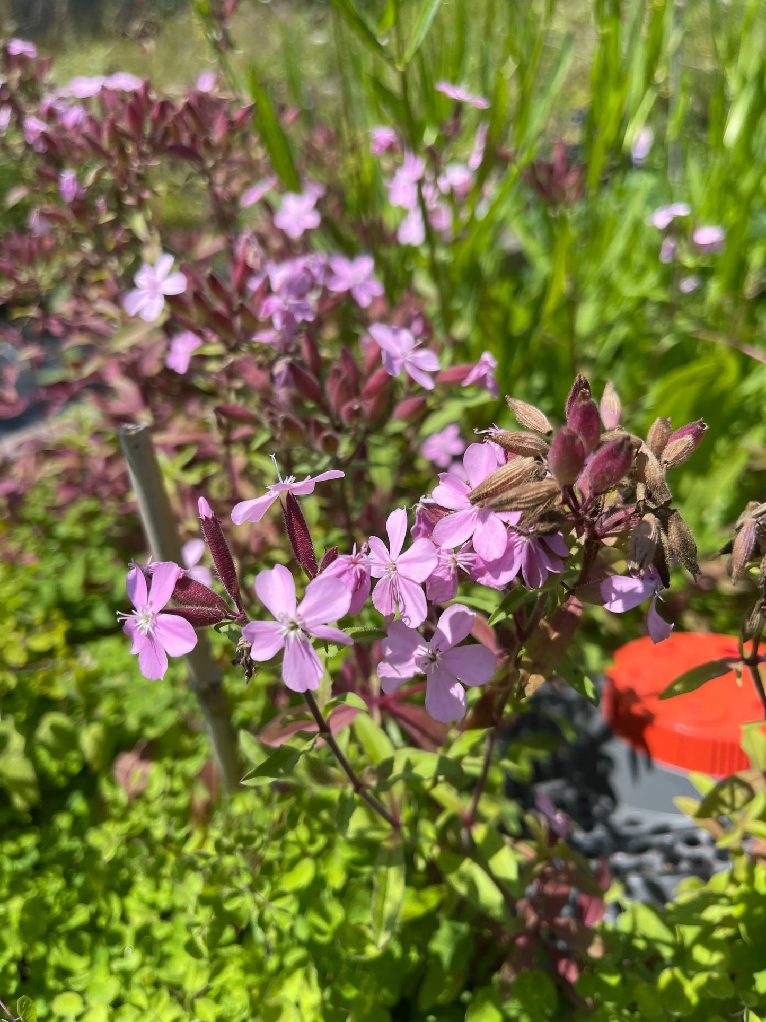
**Question:** Next, the distance between the green leaf at column 274, row 135 and the point at column 741, row 386. Round it.
**Answer:** 0.22 metres

**Question:** Tell me how far into the scene the green leaf at column 274, row 135 sits, measured from the camera. Round it.
**Answer:** 0.38 metres

**Question:** what is distance of the reddish flower bud at column 219, row 550 to the camera
Round it.
**Answer:** 0.18 metres

**Question:** Where along the depth axis is the bamboo stake, counting from the camera? Round it.
**Answer:** 0.25 metres

